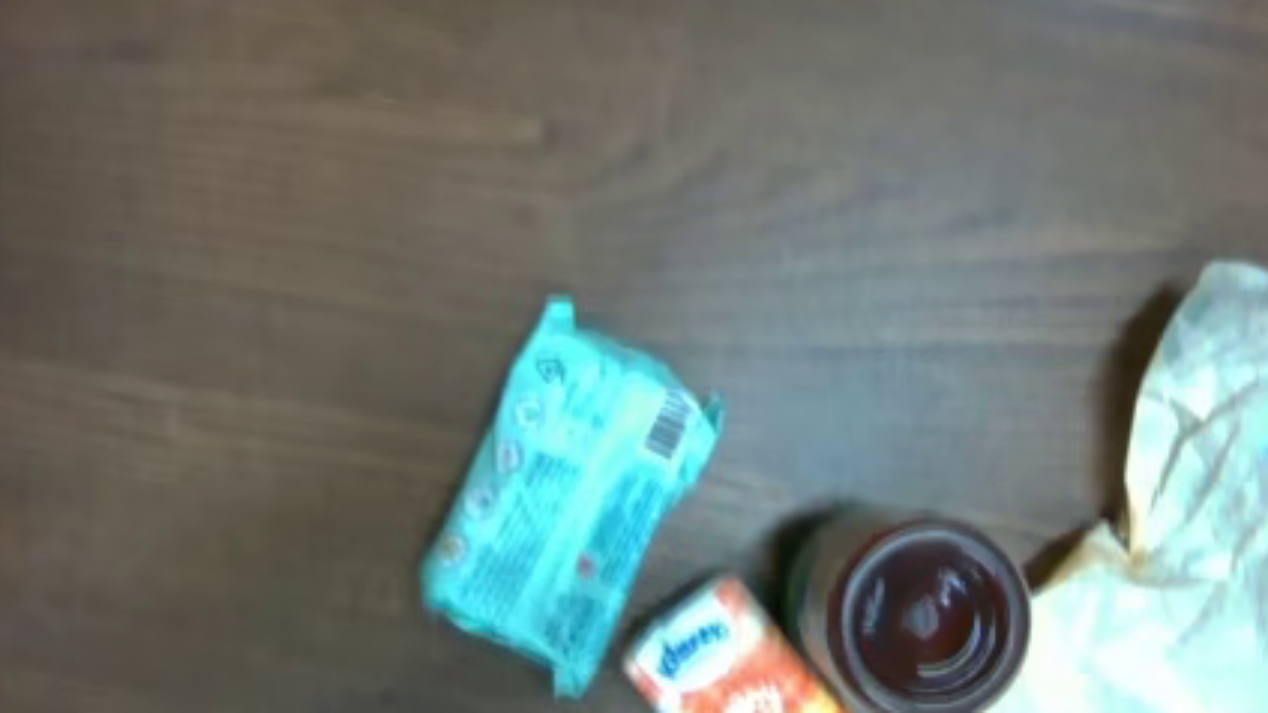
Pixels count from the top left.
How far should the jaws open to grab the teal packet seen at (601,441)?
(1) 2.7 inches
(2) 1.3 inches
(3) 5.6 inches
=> 1
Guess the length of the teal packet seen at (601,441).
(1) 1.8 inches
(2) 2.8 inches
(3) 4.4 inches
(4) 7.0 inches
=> 3
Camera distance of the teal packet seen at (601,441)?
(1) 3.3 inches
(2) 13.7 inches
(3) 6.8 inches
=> 2
